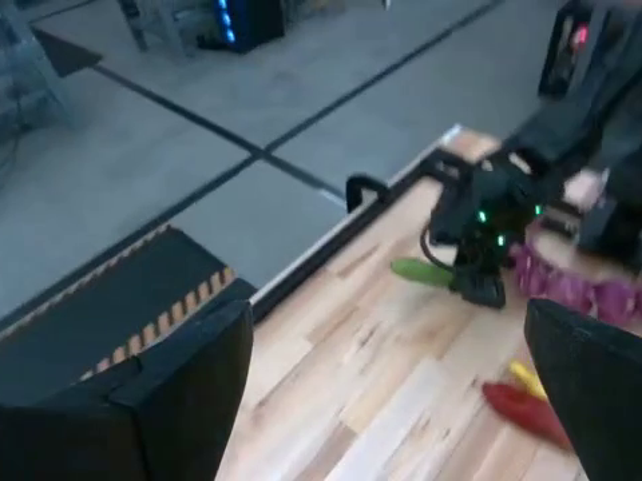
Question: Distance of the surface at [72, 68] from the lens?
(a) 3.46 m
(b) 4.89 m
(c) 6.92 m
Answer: a

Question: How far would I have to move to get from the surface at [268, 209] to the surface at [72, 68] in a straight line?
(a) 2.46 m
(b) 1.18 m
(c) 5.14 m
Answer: a

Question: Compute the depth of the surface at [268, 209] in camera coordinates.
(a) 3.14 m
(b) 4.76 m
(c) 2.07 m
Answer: c

